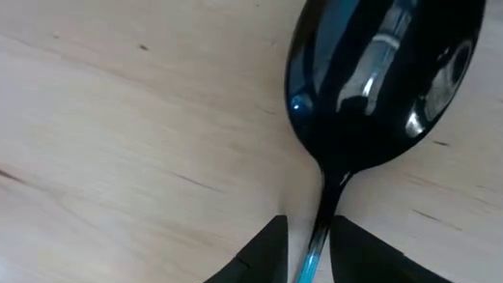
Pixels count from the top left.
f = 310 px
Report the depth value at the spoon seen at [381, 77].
About 7.4cm.
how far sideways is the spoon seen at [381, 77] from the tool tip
It's 1.3cm right.
